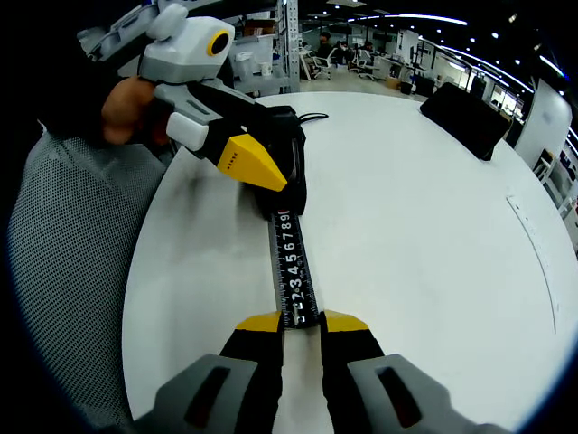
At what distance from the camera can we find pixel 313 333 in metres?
0.116

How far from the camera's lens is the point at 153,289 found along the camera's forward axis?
13.5 centimetres

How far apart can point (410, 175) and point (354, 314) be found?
187mm

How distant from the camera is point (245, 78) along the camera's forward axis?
2.686 ft

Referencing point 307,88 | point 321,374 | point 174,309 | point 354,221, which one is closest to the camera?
point 321,374

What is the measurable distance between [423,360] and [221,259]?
18.7cm

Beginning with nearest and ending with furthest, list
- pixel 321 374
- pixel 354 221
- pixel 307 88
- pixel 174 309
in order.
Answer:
1. pixel 321 374
2. pixel 174 309
3. pixel 354 221
4. pixel 307 88

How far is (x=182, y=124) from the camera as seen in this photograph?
102mm

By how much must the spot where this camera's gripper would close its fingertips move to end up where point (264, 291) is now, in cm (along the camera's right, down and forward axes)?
(-2.8, -0.9, 1.2)

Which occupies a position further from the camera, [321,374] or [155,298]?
[155,298]

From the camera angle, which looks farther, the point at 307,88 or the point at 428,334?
the point at 307,88

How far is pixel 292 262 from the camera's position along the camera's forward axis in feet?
0.441

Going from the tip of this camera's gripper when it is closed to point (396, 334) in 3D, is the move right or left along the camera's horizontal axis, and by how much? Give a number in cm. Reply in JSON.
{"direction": "right", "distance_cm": 7.0}

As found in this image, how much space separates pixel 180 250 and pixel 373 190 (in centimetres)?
21.1

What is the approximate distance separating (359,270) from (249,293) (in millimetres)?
88

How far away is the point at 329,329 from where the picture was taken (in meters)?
0.083

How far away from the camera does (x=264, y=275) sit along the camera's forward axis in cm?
14.5

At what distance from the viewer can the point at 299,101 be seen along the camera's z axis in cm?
38.3

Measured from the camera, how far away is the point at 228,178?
0.723ft

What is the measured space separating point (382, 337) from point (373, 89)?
4.367 meters

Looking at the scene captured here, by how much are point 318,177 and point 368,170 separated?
65 mm

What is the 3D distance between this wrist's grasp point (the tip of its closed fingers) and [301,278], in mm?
23

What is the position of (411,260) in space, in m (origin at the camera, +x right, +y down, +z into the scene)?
(0.102, 0.034, 0.144)

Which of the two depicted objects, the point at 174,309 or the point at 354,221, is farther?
the point at 354,221

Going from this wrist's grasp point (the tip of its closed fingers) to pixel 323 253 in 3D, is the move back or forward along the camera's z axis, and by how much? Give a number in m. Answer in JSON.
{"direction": "forward", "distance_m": 0.030}

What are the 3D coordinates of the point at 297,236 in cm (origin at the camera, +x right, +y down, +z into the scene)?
(0.1, 1.2, 15.0)

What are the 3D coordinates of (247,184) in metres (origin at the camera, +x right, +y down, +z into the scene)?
(-0.054, -0.042, 0.210)
